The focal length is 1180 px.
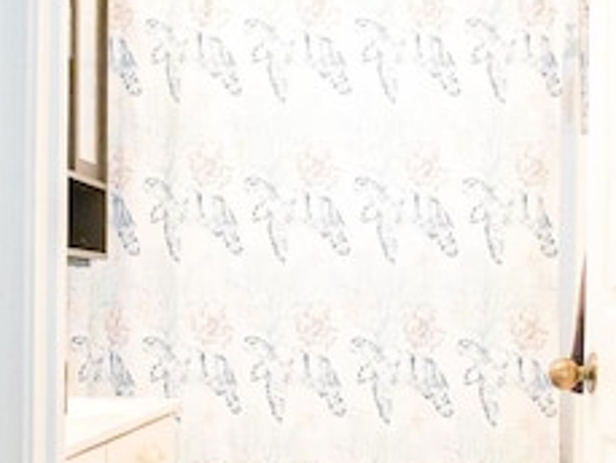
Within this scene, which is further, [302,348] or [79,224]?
[302,348]

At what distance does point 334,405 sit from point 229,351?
32 cm

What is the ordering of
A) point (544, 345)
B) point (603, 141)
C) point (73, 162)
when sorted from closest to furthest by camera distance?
point (603, 141), point (73, 162), point (544, 345)

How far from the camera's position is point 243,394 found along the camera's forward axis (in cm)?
313

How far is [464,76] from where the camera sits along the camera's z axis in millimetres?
3183

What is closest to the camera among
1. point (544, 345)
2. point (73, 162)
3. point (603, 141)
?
point (603, 141)

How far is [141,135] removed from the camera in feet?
10.4

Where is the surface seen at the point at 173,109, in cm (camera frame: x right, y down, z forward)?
(-36, -32, 319)

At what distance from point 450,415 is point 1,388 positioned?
221 cm

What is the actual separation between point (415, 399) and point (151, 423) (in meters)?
1.00

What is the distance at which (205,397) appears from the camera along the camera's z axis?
313 cm

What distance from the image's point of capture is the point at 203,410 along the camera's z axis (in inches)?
123

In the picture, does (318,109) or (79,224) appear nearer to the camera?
(79,224)

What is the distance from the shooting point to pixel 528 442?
310 centimetres

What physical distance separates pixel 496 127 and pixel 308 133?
1.63 feet

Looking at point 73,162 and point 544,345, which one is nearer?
point 73,162

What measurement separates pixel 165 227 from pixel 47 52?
2078mm

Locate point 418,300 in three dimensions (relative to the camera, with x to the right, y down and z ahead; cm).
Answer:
(29, 18, 313)

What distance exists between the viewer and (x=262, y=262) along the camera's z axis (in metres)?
3.15

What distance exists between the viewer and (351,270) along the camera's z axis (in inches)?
124

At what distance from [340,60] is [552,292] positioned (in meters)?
0.83

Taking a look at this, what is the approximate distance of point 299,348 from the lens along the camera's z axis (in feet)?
10.3

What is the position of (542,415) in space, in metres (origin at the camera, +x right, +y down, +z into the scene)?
(0.62, 0.49, 3.10)
